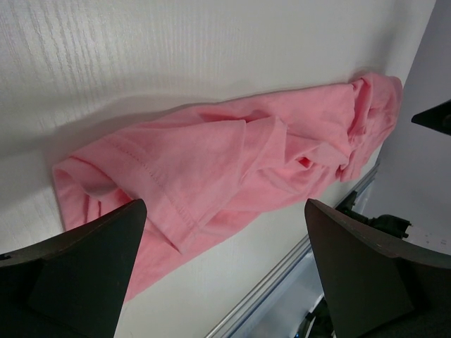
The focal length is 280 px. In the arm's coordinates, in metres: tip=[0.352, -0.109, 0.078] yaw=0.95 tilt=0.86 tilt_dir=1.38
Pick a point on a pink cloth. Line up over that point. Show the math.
Pink cloth: at (208, 167)
Where the gripper would land: (178, 177)
Offset right in the image ≈ 0.025 m
Offset up in the image ≈ -0.003 m
Image right, in the arm's axes = (cos(yaw), sin(yaw)) = (cos(0.95), sin(0.95)) = (0.582, 0.813)
Image up, in the arm's axes = (-sin(yaw), cos(yaw)) = (-0.813, 0.582)
Move = offset right * image right + offset up * image up = 0.025 * (0.582, 0.813) + (-0.003) * (-0.813, 0.582) = (0.017, 0.019) m
New position = tip + move = (0.352, -0.109) + (0.017, 0.019) = (0.369, -0.090) m
Distance to move = sqrt(0.017^2 + 0.019^2) = 0.025 m
Already lined up (within 0.02 m)? 0.025 >= 0.02, so no
